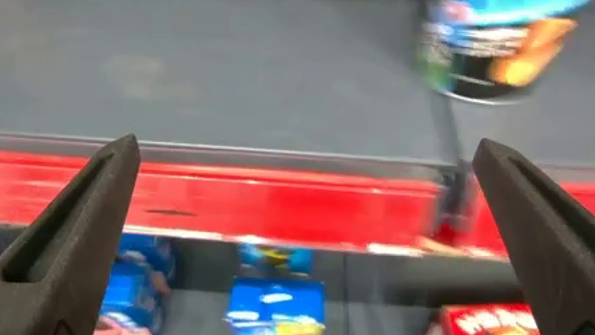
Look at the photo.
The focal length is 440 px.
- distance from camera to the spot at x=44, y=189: 216 mm.
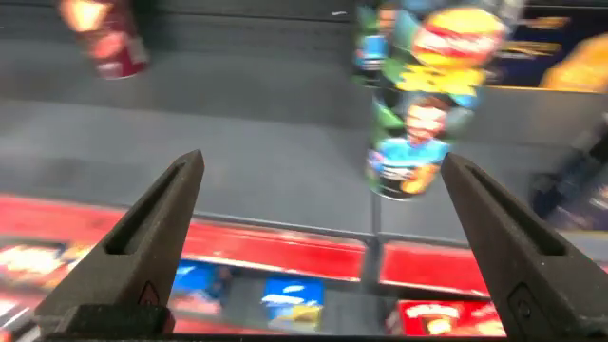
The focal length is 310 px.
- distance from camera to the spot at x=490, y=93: 409 mm.
